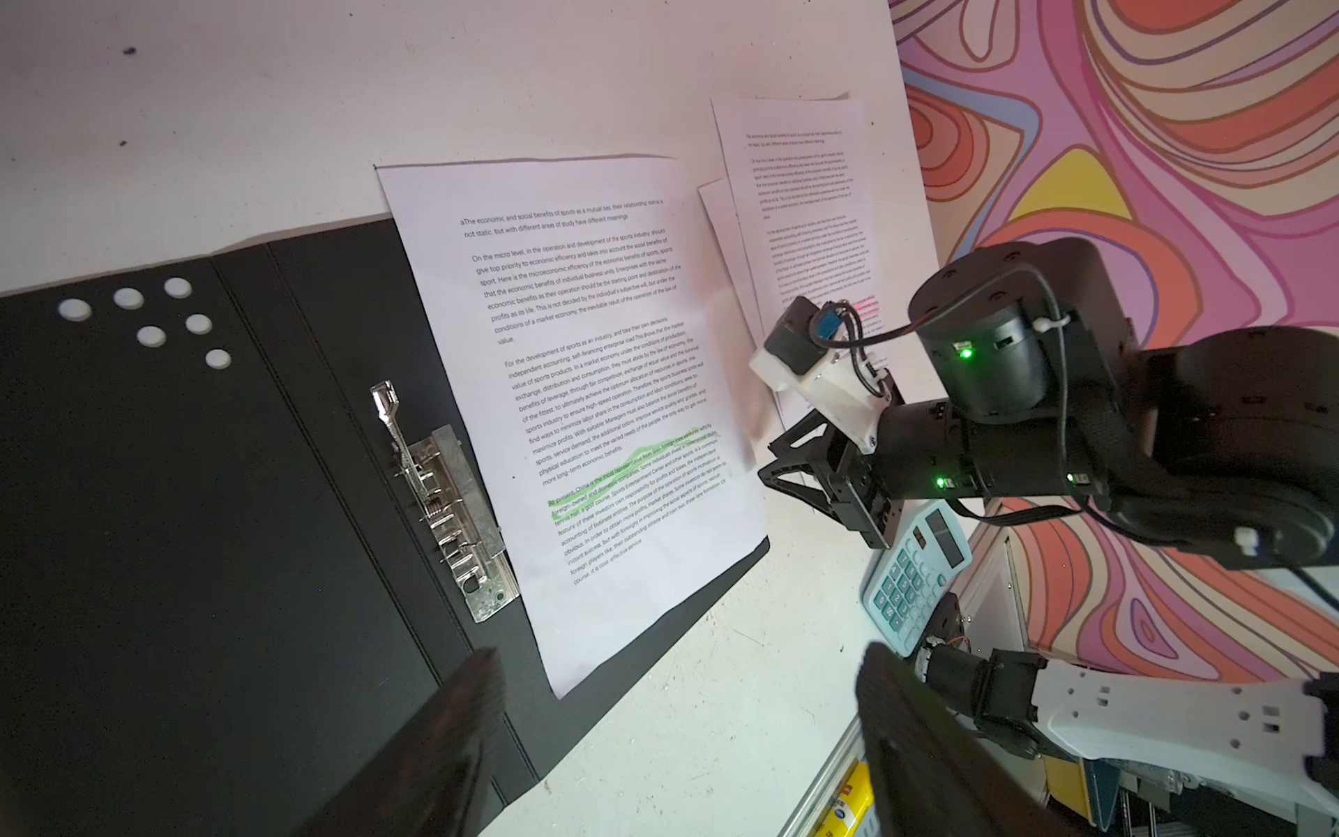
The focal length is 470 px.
- Which one is closer up, the sheet located at 555,254 or the calculator?
= sheet
- Give me the range from the camera to the green highlight located at 574,501. Answer in cm. Number only.
= 30.0
- camera to the metal clip distance pls
Answer in cm. Number only.
= 25.1
